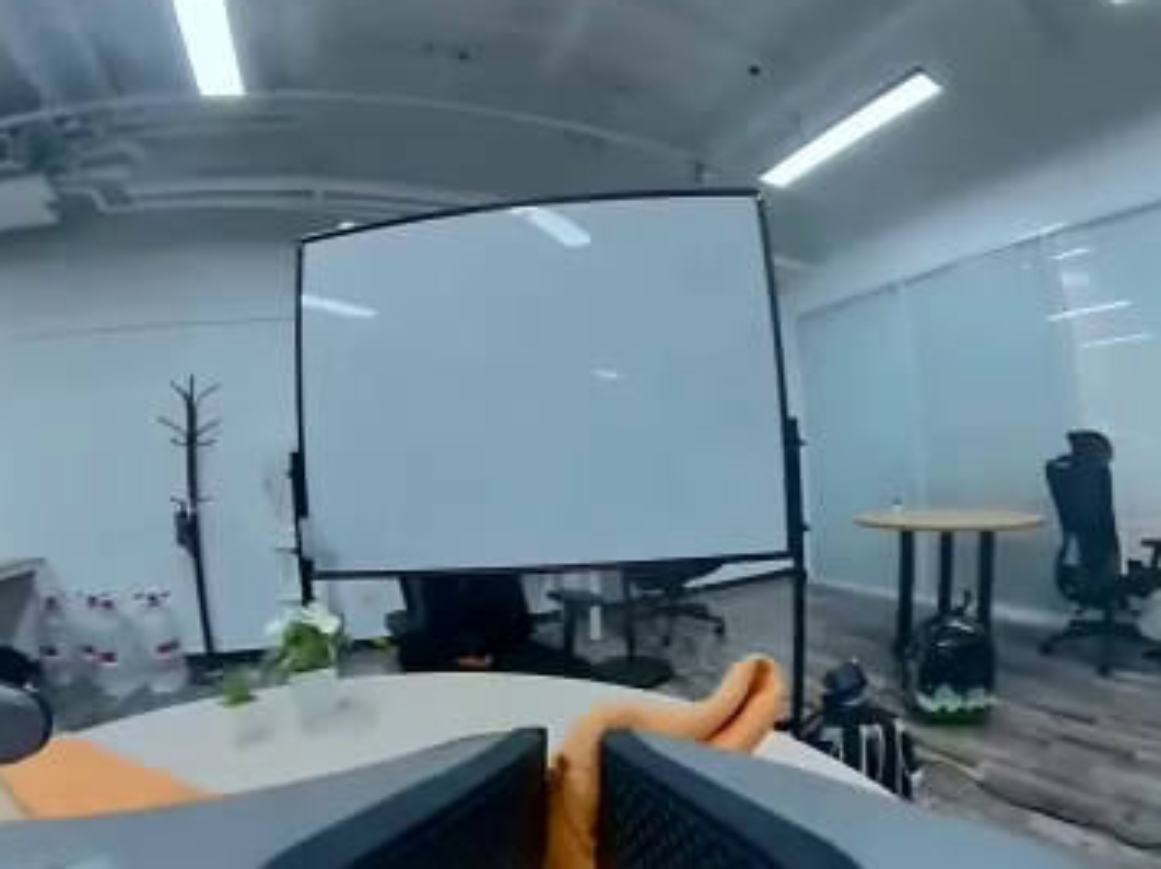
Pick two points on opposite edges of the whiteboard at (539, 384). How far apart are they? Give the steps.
Actual span ≈ 86.7 cm
Edges: (529, 204), (550, 568)
Apparent span = √((550 - 529)² + (568 - 204)²) = 365 px
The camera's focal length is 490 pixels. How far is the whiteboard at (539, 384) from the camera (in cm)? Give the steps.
Depth = focal length · actual span / apparent span = 490 · 86.7 / 365 = 116.4 cm
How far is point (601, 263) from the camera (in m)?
1.089
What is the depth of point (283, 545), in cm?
255.8
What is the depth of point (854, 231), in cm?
342.2
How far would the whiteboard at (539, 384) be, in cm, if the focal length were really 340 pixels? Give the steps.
Depth = focal length · actual span / apparent span = 340 · 86.7 / 365 = 80.8 cm
